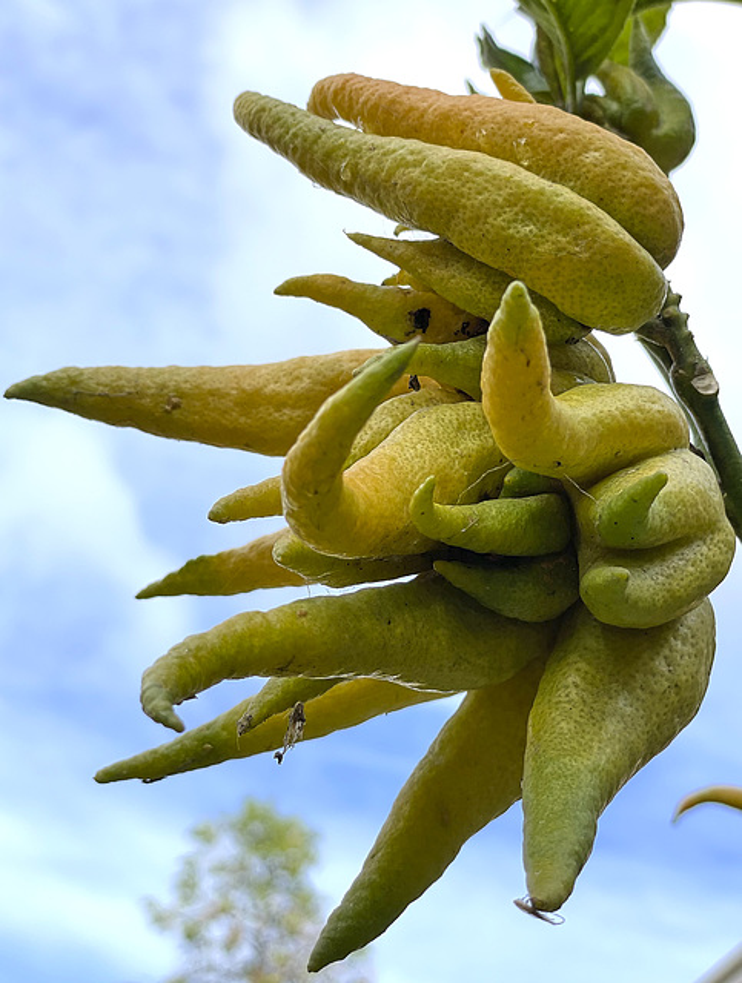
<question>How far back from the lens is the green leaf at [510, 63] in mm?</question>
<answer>406</answer>
